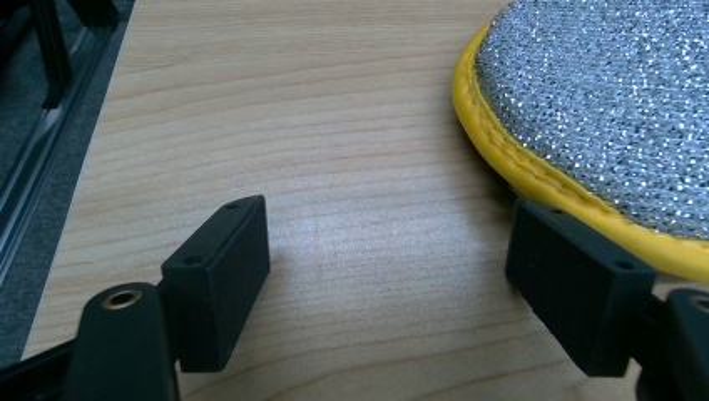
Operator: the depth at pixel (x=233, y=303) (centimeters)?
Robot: Around 7.2 cm.
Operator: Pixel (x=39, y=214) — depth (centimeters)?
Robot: It's 93.6 cm away.
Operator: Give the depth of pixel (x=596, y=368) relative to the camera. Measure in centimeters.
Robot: Roughly 6.8 cm from the viewpoint.
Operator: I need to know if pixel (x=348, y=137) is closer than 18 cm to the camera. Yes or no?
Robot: Yes.
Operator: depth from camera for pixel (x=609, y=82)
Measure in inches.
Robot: It's 4.2 in away.
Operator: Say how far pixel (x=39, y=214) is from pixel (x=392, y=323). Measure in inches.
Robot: 46.3 in or so.
